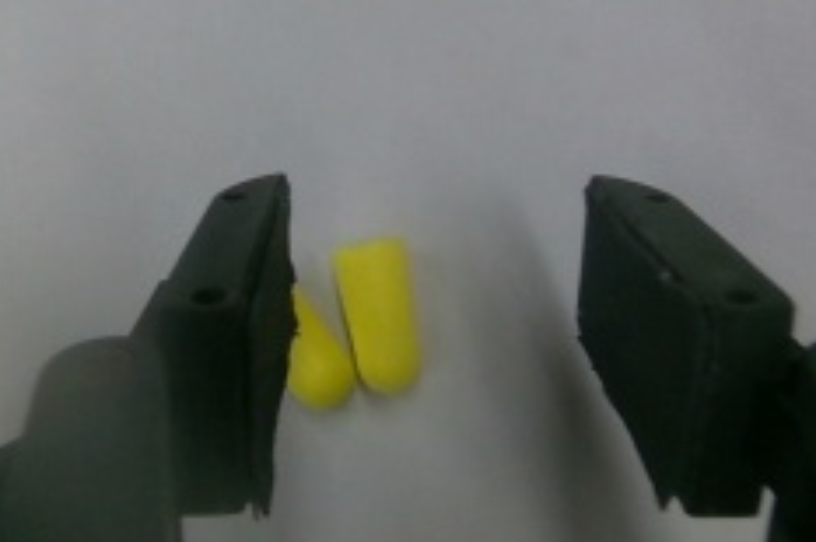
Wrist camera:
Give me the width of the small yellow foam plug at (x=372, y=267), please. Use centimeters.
About 1.0cm.
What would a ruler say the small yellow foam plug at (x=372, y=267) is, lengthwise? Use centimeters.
About 2.4cm.
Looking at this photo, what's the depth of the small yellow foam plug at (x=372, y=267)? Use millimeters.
About 125mm.
